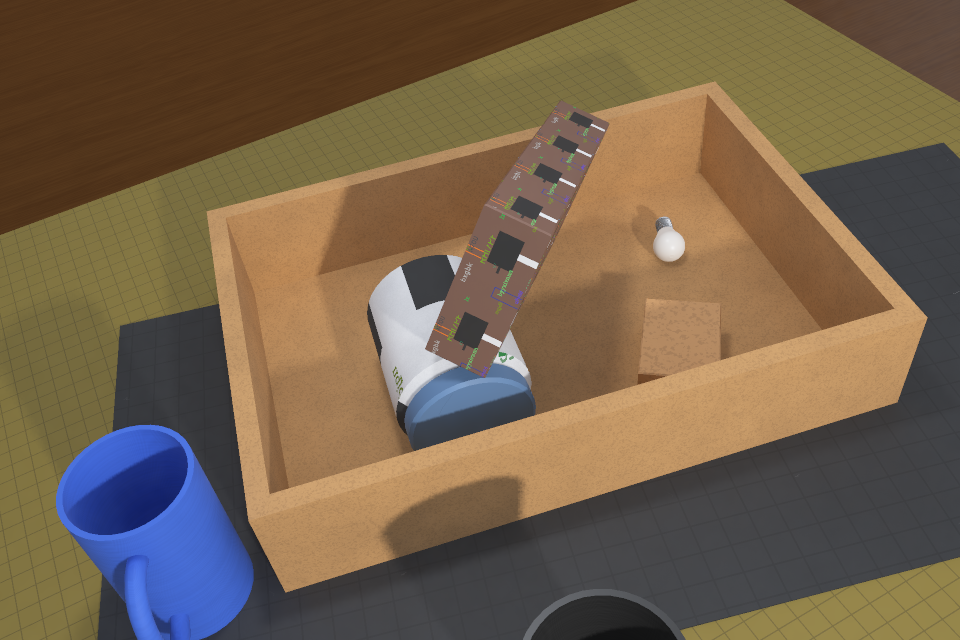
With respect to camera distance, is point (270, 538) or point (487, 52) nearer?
point (270, 538)

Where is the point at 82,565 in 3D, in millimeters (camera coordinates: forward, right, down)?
(550, -233, 144)

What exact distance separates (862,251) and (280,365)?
0.379 m

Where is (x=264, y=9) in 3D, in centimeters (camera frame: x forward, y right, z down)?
(232.6, -53.5, -77.1)

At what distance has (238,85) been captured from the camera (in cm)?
209.0

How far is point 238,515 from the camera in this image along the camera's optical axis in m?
0.562

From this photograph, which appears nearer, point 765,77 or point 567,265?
point 567,265

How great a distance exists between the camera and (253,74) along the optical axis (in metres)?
2.117

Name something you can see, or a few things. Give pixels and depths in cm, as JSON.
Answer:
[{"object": "jar", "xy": [431, 379], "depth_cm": 52.0}, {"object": "box", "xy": [678, 337], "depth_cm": 58.0}]

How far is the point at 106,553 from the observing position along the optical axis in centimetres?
44.1

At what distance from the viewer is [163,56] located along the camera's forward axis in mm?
2214

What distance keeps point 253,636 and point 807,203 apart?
1.374 ft

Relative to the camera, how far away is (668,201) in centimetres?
71.6

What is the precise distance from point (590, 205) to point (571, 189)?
8.78 inches

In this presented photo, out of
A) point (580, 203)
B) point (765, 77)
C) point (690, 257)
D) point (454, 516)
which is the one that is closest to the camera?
point (454, 516)

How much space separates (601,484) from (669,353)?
3.66 inches

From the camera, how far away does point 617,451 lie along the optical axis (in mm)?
521

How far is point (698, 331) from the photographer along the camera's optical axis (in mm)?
582
